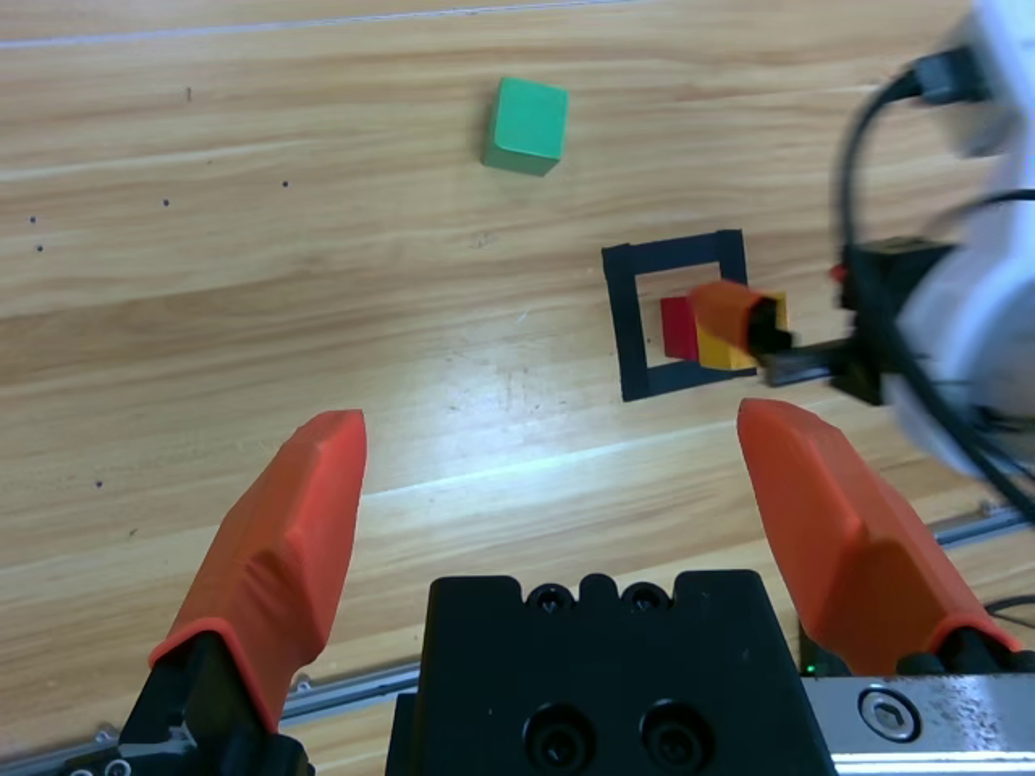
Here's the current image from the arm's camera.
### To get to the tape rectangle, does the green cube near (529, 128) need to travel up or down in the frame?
down

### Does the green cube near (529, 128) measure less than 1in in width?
nope

